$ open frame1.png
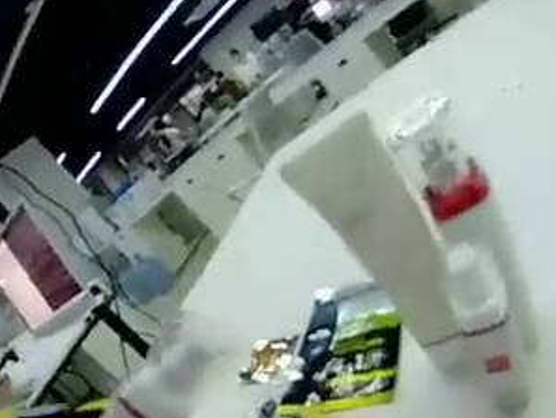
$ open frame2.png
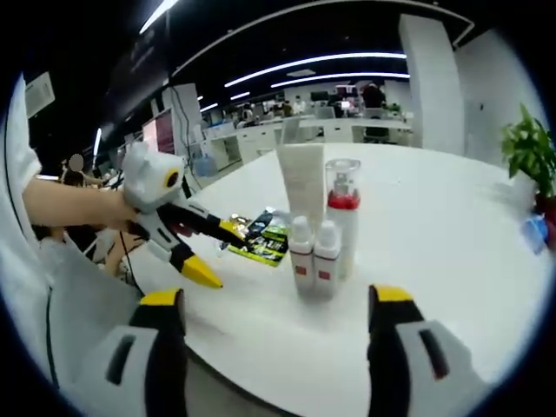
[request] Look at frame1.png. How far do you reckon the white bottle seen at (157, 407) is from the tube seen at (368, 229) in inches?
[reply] 5.7 inches
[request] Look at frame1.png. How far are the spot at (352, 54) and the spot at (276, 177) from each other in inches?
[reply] 60.2 inches
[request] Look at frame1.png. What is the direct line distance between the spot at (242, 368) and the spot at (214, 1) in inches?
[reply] 236.7 inches
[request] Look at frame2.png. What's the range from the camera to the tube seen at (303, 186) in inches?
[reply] 8.6 inches
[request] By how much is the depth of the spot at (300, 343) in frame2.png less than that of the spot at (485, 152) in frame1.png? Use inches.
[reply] 10.1 inches
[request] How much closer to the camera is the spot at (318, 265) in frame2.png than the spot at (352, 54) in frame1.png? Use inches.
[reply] 80.0 inches
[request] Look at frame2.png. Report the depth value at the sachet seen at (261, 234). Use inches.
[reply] 14.8 inches
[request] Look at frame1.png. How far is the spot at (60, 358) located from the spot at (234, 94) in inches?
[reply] 202.0 inches
